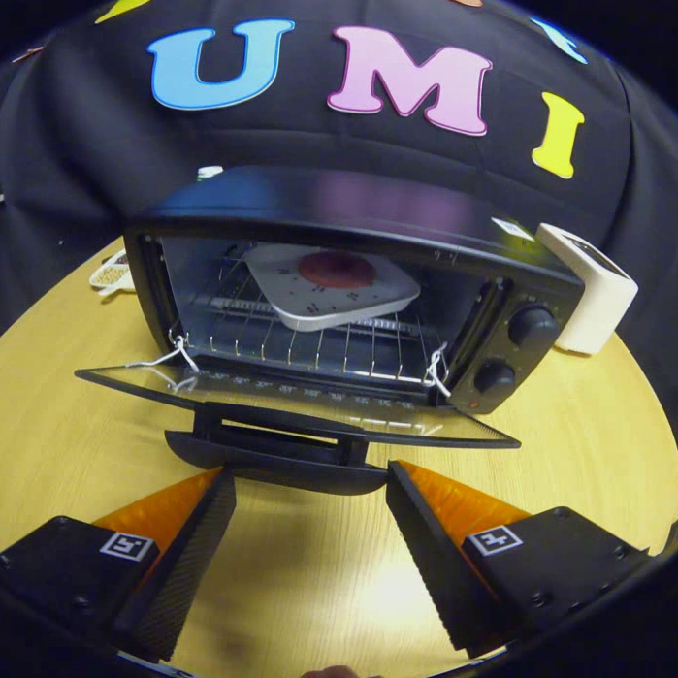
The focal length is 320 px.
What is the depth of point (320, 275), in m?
0.350
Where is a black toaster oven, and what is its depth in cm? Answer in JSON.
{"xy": [363, 212], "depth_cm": 19.5}
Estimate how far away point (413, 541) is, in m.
0.094
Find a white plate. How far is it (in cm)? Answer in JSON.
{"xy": [334, 298], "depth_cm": 32.0}
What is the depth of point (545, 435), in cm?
27.3
